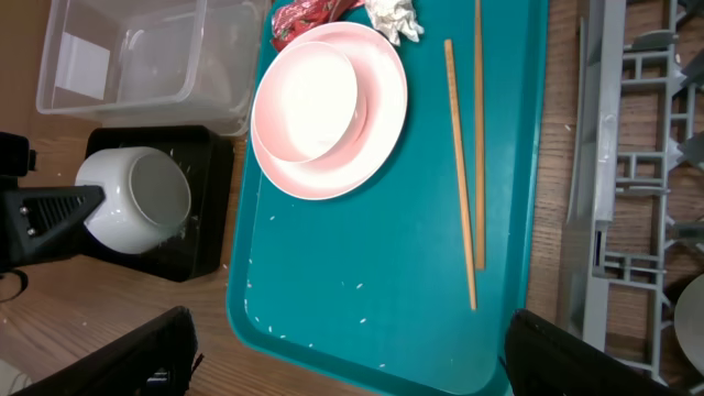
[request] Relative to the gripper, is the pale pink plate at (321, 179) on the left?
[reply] Yes
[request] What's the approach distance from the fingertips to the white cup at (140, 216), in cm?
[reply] 23.0 cm
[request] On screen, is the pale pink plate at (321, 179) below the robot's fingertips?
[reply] No
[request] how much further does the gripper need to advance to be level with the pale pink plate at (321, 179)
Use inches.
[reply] 10.6 in
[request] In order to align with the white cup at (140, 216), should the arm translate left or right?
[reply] Left
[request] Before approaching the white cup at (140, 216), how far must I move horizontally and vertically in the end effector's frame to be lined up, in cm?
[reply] Left by 20.3 cm and down by 8.8 cm
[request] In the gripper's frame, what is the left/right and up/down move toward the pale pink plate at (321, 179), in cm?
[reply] Left by 3.0 cm and down by 6.6 cm
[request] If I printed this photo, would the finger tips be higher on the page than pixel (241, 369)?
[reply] Yes
